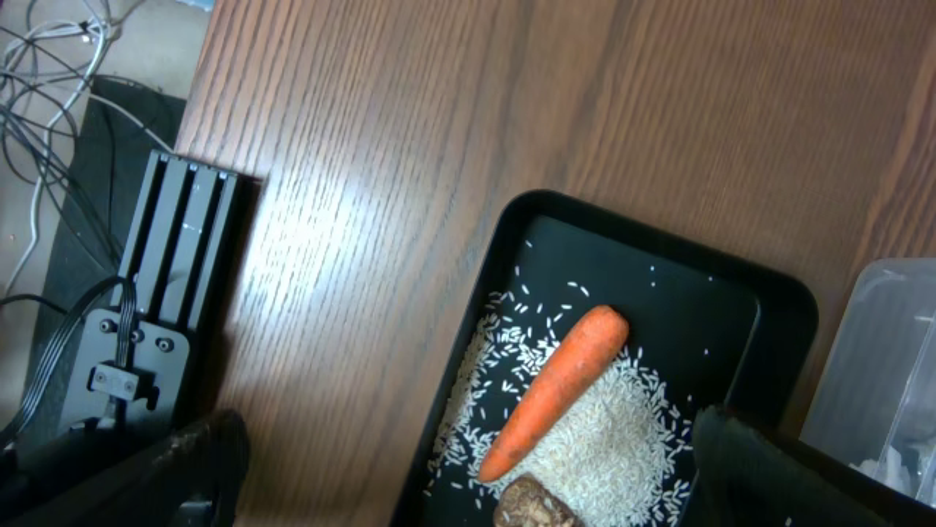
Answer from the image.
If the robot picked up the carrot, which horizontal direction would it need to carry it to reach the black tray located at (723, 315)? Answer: right
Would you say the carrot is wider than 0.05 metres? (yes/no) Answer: no
